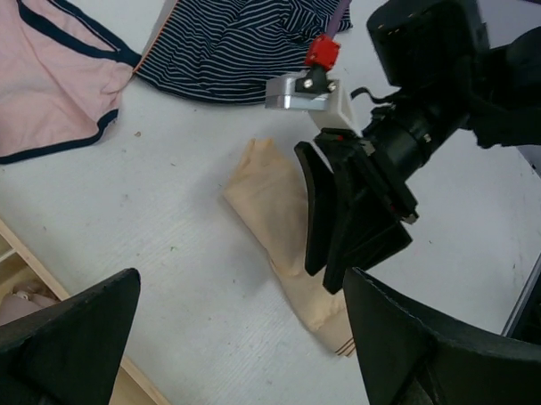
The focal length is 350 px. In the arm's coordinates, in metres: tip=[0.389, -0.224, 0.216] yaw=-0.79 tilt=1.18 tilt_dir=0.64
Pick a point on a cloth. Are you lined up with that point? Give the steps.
Cloth: at (269, 200)
Spot straight below the gripper: (178, 303)
Gap right in the image ≈ 0.087 m
Gap up in the image ≈ 0.109 m
Image right, in the arm's axes = (cos(yaw), sin(yaw)) = (cos(-0.79), sin(-0.79)) = (0.704, -0.710)
Image up, in the arm's axes = (-sin(yaw), cos(yaw)) = (0.710, 0.704)
Move = gap right × image right + gap up × image up = 0.087 × (0.704, -0.710) + 0.109 × (0.710, 0.704) = (0.139, 0.015) m
Goal = tip + move = (0.389, -0.224) + (0.139, 0.015) = (0.528, -0.209) m
Length of the move = √(0.139² + 0.015²) = 0.140 m
Lined up (within 0.02 m)? 0.140 ≥ 0.02, so no
